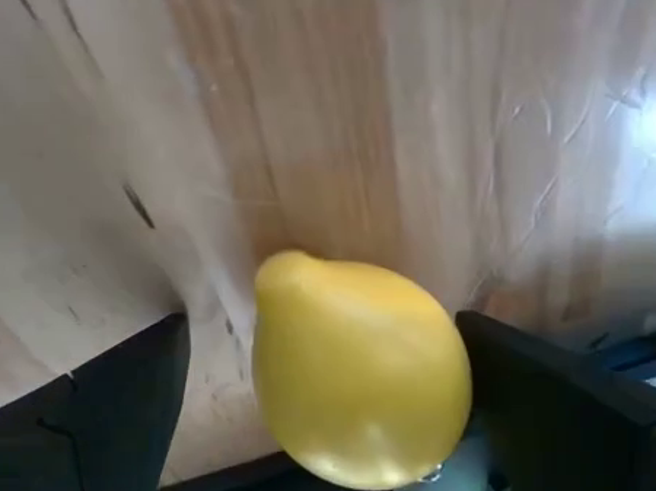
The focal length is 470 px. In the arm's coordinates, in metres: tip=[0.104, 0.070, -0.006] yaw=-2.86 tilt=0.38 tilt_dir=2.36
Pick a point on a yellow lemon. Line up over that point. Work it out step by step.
Yellow lemon: pixel (360, 372)
Where the gripper would land: (332, 329)
Offset right in the image ≈ -0.001 m
Offset up in the image ≈ 0.013 m (measured in the arm's xy plane; from this camera angle, the point appears below the landing spot)
Image right, in the arm's axes = (cos(yaw), sin(yaw)) = (cos(-2.86), sin(-2.86)) = (-0.961, -0.278)
Image up, in the arm's axes = (-sin(yaw), cos(yaw)) = (0.278, -0.961)
Move = offset right × image right + offset up × image up = -0.001 × (-0.961, -0.278) + 0.013 × (0.278, -0.961) = (0.005, -0.012) m
New position = tip + move = (0.104, 0.070) + (0.005, -0.012) = (0.109, 0.058) m
Distance to move = √(0.005² + (-0.012)²) = 0.013 m
Already lined up (within 0.02 m)? 0.013 < 0.02, so yes
